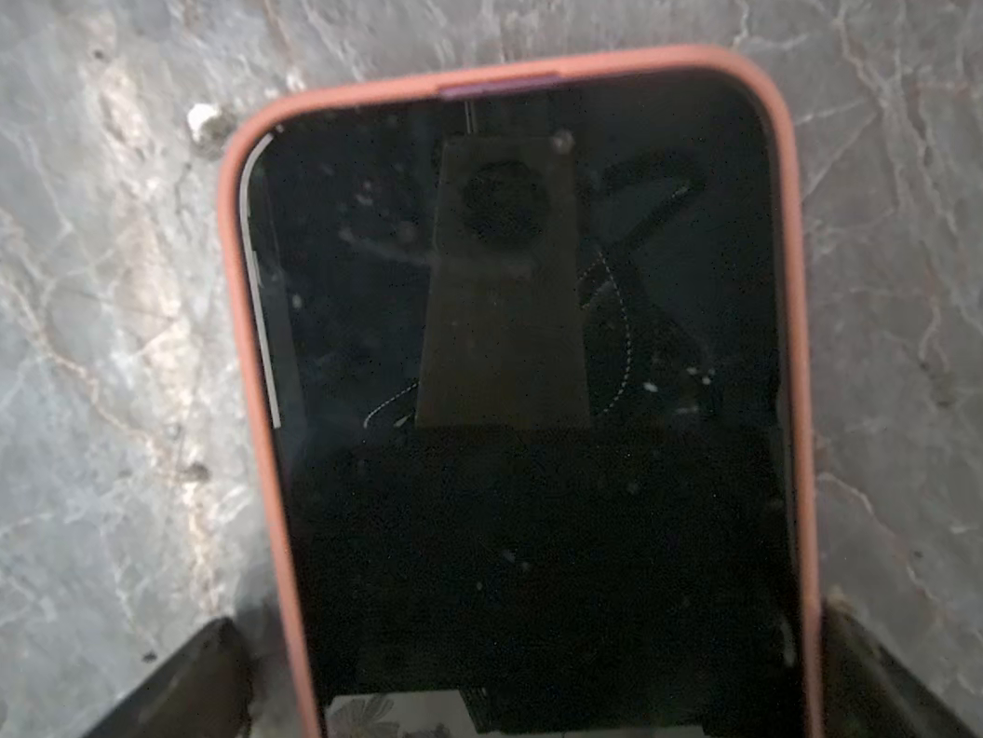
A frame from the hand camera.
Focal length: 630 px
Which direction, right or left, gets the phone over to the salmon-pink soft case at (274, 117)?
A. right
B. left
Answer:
B
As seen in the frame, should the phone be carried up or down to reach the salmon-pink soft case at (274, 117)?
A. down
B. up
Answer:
B
